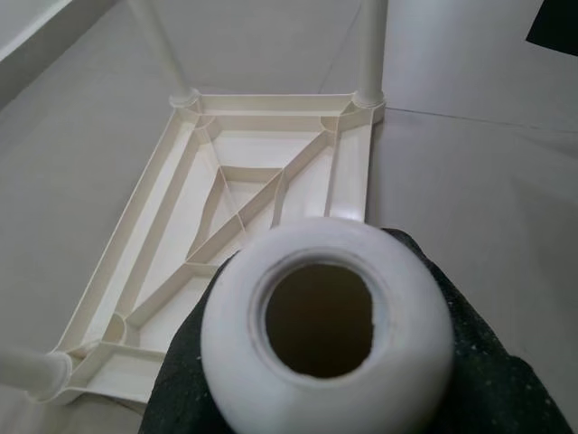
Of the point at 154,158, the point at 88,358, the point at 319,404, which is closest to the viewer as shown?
the point at 319,404

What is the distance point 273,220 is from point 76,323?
284 millimetres

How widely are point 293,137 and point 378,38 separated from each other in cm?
20.4

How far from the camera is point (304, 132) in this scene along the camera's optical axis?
646mm

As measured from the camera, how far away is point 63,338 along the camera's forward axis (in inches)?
17.39

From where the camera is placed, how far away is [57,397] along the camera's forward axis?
0.429m

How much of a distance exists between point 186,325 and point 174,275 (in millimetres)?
443

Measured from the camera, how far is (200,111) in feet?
2.243

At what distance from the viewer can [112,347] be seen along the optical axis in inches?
17.82

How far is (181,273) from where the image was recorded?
0.491m

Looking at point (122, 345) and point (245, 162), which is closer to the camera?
point (122, 345)

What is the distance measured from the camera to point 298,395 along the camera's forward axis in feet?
0.205

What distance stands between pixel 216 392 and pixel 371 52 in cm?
58.8

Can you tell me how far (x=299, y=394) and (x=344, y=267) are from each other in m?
0.023

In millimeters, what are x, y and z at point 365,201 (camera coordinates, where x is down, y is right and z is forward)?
(-18, 113, 541)

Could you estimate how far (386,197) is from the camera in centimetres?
56.2

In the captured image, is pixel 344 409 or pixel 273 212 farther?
pixel 273 212

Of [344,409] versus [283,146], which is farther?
[283,146]

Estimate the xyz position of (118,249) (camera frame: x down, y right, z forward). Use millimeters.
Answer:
(52, -245, 526)

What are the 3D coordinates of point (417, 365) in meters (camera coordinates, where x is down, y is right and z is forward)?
(0.027, 0.023, 0.066)

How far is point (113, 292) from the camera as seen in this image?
0.494 metres

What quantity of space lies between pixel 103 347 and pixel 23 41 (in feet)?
2.615

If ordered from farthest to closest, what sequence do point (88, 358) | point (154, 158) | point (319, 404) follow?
1. point (154, 158)
2. point (88, 358)
3. point (319, 404)
